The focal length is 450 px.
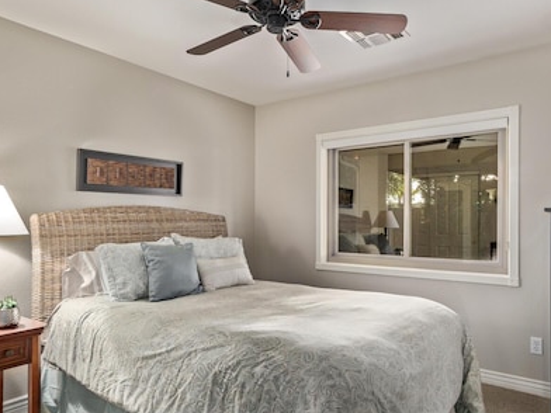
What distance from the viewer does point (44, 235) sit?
2914 mm

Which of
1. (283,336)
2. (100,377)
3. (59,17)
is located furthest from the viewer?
(59,17)

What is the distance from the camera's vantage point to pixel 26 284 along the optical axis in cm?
295

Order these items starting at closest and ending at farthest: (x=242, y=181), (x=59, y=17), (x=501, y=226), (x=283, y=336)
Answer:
(x=283, y=336) → (x=59, y=17) → (x=501, y=226) → (x=242, y=181)

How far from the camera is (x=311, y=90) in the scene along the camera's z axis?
4286mm

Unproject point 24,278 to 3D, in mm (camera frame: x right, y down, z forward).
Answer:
(-1632, 475, 2944)

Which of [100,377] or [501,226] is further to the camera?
[501,226]

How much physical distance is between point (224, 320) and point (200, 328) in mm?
158

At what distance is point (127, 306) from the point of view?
2.59 meters

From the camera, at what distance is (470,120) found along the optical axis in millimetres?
3455

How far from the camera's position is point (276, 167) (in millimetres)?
4684

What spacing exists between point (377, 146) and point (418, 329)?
2295 mm

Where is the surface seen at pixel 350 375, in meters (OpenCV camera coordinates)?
(0.27, 0.61, 1.60)

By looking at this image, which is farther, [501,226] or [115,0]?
[501,226]

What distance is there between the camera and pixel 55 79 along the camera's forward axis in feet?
10.3

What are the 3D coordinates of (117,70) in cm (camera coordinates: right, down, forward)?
(-123, -105, 354)

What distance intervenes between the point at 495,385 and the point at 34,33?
13.5ft

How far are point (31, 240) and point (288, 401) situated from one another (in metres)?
2.18

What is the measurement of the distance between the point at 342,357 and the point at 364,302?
37.6 inches

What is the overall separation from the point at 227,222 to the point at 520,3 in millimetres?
3003

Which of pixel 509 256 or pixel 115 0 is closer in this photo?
pixel 115 0

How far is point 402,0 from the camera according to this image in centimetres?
257

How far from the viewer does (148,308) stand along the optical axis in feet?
8.37
